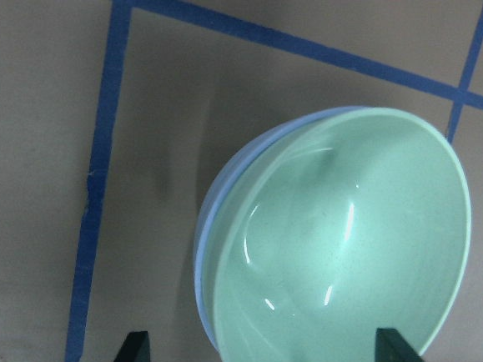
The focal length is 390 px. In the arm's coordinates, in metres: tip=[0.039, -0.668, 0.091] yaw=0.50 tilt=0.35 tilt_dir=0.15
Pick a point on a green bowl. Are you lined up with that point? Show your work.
Green bowl: at (339, 237)
Where the gripper would land: (201, 260)
Error right in the image ≈ 0.091 m
Error up in the image ≈ 0.008 m
Image right, in the arm's axes = (cos(yaw), sin(yaw)) = (cos(0.50), sin(0.50)) = (0.878, 0.479)
Image up, in the arm's axes = (-sin(yaw), cos(yaw)) = (-0.479, 0.878)
Move = error right * image right + error up * image up = 0.091 * (0.878, 0.479) + 0.008 * (-0.479, 0.878) = (0.076, 0.051) m
Goal = tip + move = (0.039, -0.668) + (0.076, 0.051) = (0.115, -0.617) m
Distance to move = sqrt(0.076^2 + 0.051^2) = 0.092 m
Lined up (within 0.02 m)? 0.092 >= 0.02, so no
